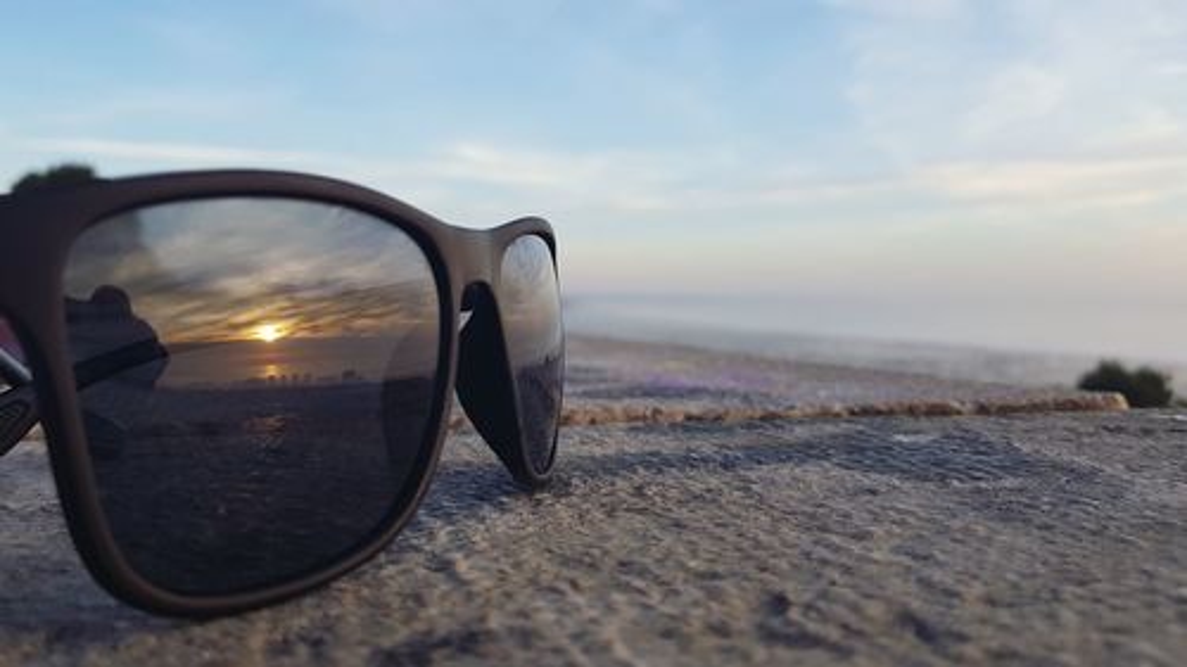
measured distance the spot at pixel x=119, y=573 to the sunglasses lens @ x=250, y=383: 0.027 meters
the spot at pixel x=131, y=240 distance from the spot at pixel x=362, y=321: 0.030 meters
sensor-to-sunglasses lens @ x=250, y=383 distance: 0.189 meters
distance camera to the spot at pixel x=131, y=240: 0.177 meters
